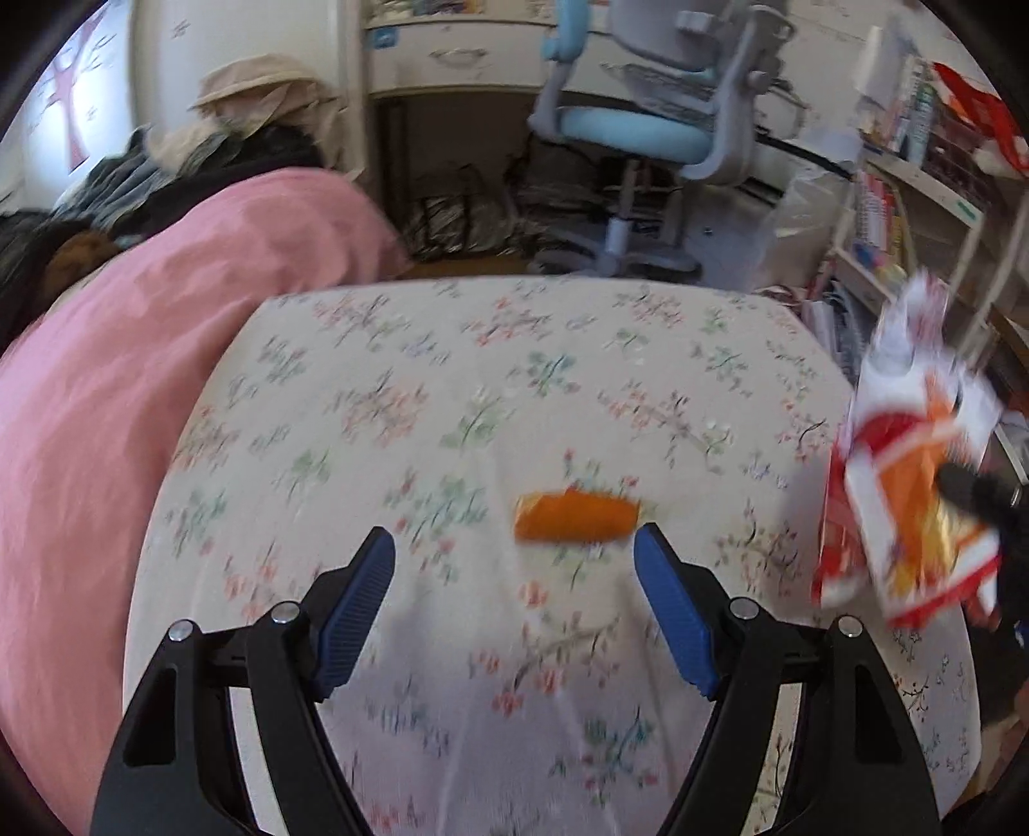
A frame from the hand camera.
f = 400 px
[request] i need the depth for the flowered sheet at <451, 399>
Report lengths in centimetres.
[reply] 21.9 centimetres
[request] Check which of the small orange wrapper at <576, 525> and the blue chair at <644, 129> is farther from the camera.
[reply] the blue chair
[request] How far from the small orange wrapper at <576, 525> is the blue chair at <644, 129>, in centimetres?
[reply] 68.8 centimetres
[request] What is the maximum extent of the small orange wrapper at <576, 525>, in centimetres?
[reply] 5.6 centimetres
